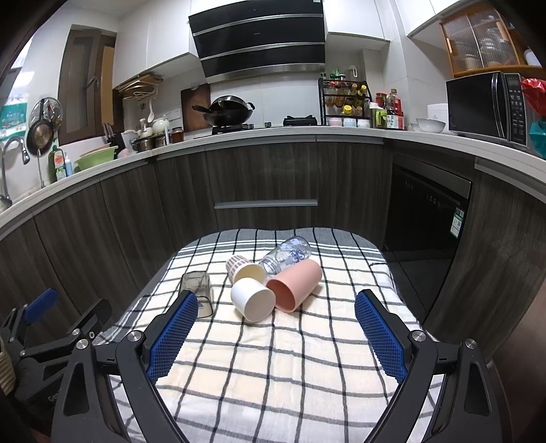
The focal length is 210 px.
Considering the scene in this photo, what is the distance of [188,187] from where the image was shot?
114.9cm

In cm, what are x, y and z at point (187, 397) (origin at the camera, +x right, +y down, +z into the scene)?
(-12.9, 23.6, 21.7)

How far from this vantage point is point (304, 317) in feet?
1.20

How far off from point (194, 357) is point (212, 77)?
5.496 feet

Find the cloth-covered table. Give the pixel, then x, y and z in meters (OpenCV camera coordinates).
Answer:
(273,374), at (-0.005, 0.207, 0.261)

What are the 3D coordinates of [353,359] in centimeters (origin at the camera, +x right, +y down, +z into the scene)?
(11.9, 19.5, 27.0)

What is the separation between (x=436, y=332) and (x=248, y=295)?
69.2cm

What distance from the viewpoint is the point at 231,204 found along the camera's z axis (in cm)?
116.9

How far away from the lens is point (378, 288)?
40.8 cm

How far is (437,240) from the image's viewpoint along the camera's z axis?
0.57m

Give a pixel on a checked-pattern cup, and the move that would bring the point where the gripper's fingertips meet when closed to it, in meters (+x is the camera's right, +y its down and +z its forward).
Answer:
(244,269), offset (-0.065, 0.033, 0.277)

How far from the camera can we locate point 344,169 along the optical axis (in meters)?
1.01

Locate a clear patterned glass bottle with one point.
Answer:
(286, 255)

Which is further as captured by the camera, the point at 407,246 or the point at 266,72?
the point at 266,72

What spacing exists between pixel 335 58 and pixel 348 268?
4.948ft

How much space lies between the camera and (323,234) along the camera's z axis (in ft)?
2.11

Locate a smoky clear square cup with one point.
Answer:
(197, 290)

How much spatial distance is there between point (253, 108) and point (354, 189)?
0.79 m

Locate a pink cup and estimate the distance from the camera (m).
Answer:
(295,283), 0.360 m

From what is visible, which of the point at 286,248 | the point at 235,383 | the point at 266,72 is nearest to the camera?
the point at 235,383

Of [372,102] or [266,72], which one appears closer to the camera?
[372,102]

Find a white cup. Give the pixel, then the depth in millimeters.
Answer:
[252, 299], 339 millimeters

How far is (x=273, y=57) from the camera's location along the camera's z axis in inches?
42.17
